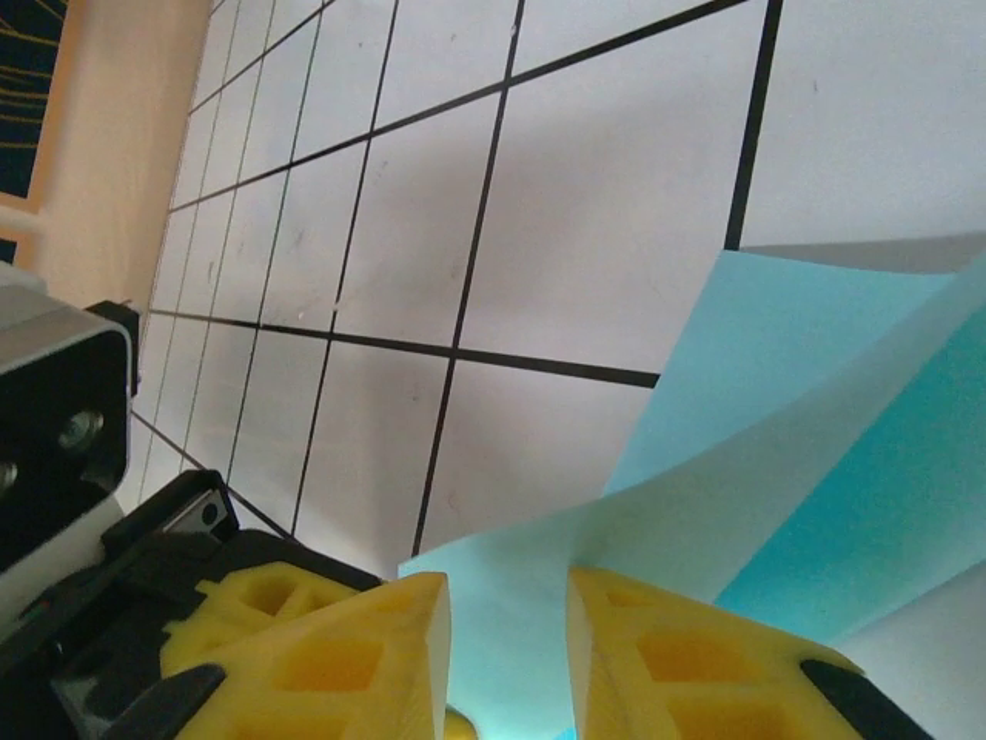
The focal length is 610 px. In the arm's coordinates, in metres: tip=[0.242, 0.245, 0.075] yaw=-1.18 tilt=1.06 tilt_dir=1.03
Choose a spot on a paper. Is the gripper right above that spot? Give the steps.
Paper: pixel (518, 702)
Spot straight below the gripper: (540, 599)
Offset right in the picture ≈ -0.020 m
Offset up in the picture ≈ -0.019 m
Picture right, in the arm's axes = (cos(yaw), sin(yaw)) = (cos(-1.18), sin(-1.18)) = (0.381, -0.925)
Picture up, in the arm's axes = (-sin(yaw), cos(yaw)) = (0.925, 0.381)
Move = offset right × picture right + offset up × picture up = -0.020 × (0.381, -0.925) + (-0.019) × (0.925, 0.381) = (-0.025, 0.011) m
Goal = tip + move = (0.242, 0.245) + (-0.025, 0.011) = (0.217, 0.256) m
Distance to move = √((-0.025)² + 0.011²) = 0.027 m
Lined up (within 0.02 m)? 0.027 ≥ 0.02, so no
